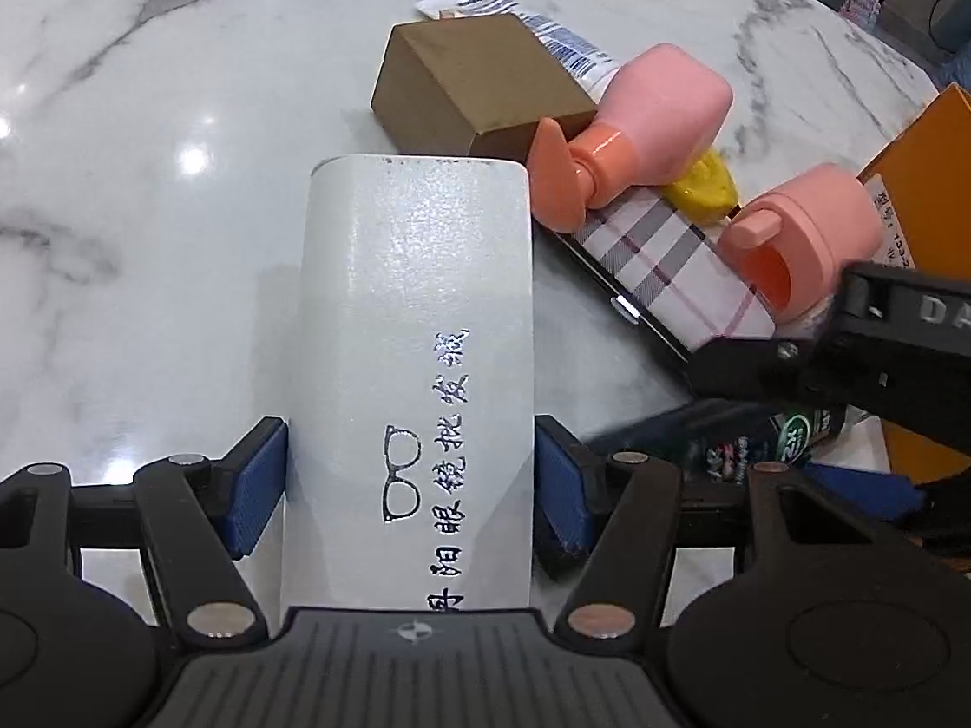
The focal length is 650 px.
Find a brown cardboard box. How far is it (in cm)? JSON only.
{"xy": [461, 88], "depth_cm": 21.8}
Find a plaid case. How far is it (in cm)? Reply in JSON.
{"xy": [659, 256], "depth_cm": 23.4}
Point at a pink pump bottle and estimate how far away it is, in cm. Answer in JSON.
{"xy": [663, 107], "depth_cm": 22.9}
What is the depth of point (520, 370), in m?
0.147
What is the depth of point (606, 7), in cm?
37.3
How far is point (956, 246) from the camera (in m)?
0.222
